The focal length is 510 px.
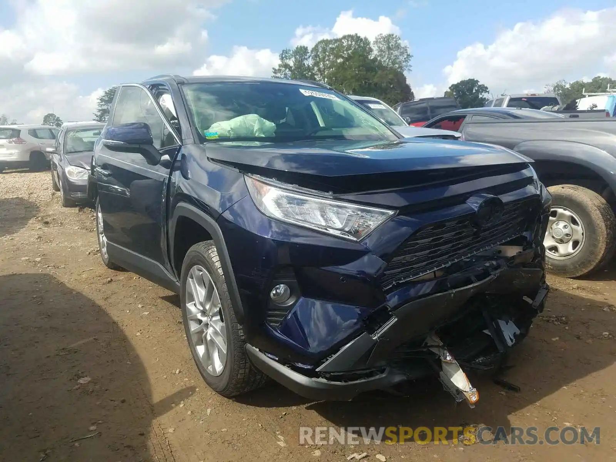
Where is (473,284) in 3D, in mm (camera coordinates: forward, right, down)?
(2441, 793, 257)

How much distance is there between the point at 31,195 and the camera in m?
12.5

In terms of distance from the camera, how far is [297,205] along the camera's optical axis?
234 cm

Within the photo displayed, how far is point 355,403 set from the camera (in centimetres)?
286

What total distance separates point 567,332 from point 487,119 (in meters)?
2.90

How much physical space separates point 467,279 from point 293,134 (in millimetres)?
1667

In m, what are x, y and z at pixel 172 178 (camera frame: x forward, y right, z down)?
(3.20, -0.85, -0.33)

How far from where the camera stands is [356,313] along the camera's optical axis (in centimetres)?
223

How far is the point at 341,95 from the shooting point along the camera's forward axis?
173 inches

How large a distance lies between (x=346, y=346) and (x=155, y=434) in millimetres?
1210

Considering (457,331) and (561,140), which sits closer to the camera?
(457,331)

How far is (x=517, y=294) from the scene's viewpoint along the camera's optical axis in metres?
2.79

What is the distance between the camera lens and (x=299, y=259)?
2268mm

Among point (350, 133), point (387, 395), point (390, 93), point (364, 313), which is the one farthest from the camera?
point (390, 93)

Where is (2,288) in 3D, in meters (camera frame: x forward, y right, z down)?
(5.24, -3.14, 0.59)

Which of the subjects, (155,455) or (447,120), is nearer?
(155,455)

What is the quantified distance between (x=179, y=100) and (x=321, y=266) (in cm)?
190

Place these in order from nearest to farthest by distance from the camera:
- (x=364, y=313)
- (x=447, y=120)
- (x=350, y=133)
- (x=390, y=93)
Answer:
(x=364, y=313) → (x=350, y=133) → (x=447, y=120) → (x=390, y=93)

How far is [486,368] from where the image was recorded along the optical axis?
2674 millimetres

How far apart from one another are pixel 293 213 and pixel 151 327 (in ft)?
7.63

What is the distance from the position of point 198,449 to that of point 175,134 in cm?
195

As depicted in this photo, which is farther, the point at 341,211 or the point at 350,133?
the point at 350,133

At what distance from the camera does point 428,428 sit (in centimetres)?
263
